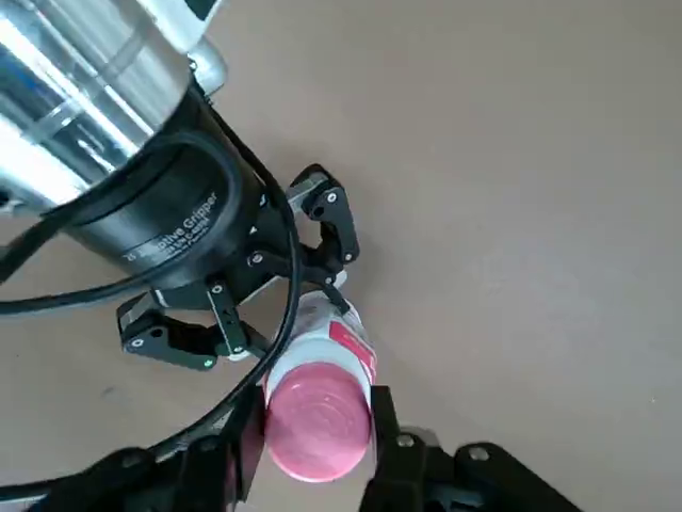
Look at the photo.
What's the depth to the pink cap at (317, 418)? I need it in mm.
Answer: About 147 mm.
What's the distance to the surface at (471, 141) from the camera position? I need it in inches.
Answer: About 13.2 in.
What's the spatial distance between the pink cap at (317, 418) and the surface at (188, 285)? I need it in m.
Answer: About 0.097 m.
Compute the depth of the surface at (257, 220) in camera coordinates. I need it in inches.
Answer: About 7.9 in.
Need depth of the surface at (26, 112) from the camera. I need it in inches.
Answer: About 4.2 in.
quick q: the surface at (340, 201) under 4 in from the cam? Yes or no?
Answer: No.
